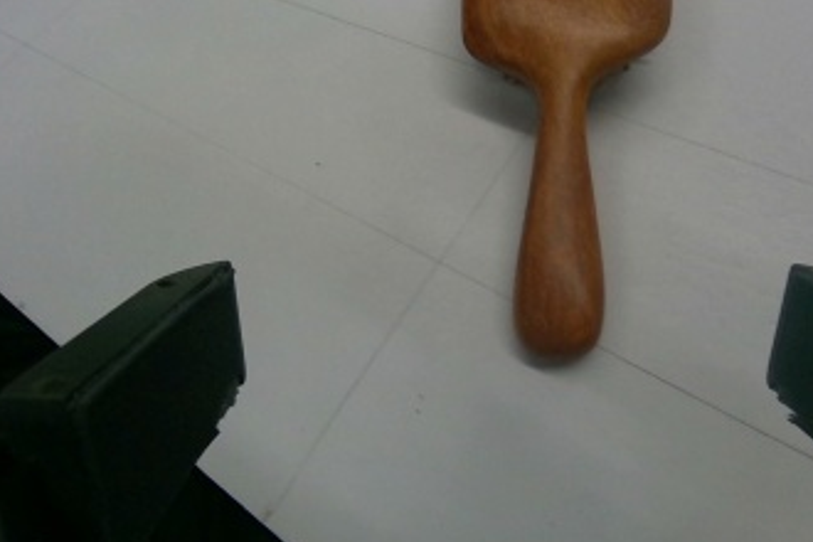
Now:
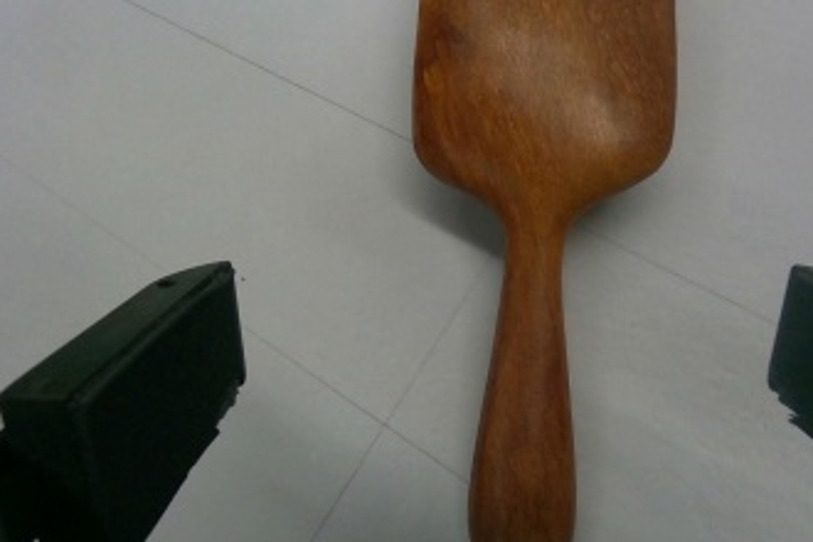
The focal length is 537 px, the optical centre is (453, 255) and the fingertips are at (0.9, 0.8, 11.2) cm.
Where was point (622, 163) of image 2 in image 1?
[630, 34]
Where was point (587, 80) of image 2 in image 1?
out of view
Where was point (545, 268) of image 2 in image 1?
[571, 113]
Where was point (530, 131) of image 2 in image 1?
[557, 14]
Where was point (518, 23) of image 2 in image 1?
out of view
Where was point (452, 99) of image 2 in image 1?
out of view
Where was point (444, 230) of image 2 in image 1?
[486, 118]
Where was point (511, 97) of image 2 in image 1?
out of view
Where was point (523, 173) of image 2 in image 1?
[551, 43]
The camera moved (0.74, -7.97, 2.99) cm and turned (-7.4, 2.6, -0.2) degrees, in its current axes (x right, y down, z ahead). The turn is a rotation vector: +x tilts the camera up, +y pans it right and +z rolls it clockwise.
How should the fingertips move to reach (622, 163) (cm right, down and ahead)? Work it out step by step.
Match in image 1: (630, 34)
Lens distortion: small
Corrected for the turn = (630, 34) rotated by (7.4, -2.6, 0.2) degrees = (615, -48)
Disparity in y = -48 - 163 = -211 px
Pixels from centre = -48 - 255 = -303 px
Depth = (focal length · move down - pixels from centre · move ahead) / disparity = (537 · (-7.97) - (-303) · 2.99) / (-211) = (-4279.89 - (-905.97)) / (-211) = -3373.92 / (-211) = 16.0 cm
Right of the camera = (x - centre x) · depth / focal length = (622 - 453) · 16.0 / 537 = 5.0 cm
Down from the camera = (y - centre y) · depth / focal length = (163 - 255) · 16.0 / 537 = -2.7 cm
Offset = (right, down, depth) - fingertips = (5.0, -2.7, 16.0) - (0.9, 0.8, 11.2) = (4.1, -3.5, 4.8) cm
Between the fingers? no
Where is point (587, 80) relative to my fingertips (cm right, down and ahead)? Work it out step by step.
Match in image 1: out of view, so can't triangulate
Estimated depth ≈ 16.0 cm
Right of the camera = (x - centre x) · depth / focal length = (587 - 453) · 16.0 / 537 = 4.0 cm
Down from the camera = (y - centre y) · depth / focal length = (80 - 255) · 16.0 / 537 = -5.2 cm
Offset = (right, down, depth) - fingertips = (4.0, -5.2, 16.0) - (0.9, 0.8, 11.2) = (3.1, -6.0, 4.8) cm
Between the fingers? no
